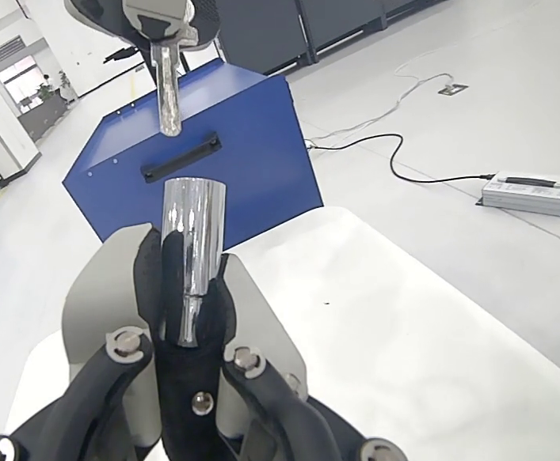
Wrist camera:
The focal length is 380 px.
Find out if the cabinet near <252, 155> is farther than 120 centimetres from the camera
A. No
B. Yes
A. No
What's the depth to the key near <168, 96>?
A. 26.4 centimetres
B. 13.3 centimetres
B. 13.3 centimetres
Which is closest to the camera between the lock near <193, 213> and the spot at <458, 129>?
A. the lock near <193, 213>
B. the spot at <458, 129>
A. the lock near <193, 213>
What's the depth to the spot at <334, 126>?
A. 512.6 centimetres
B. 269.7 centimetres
B. 269.7 centimetres
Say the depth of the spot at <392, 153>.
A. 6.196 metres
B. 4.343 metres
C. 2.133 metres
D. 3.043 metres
C. 2.133 metres
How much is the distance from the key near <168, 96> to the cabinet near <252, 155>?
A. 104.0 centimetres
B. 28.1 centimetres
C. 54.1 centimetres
C. 54.1 centimetres
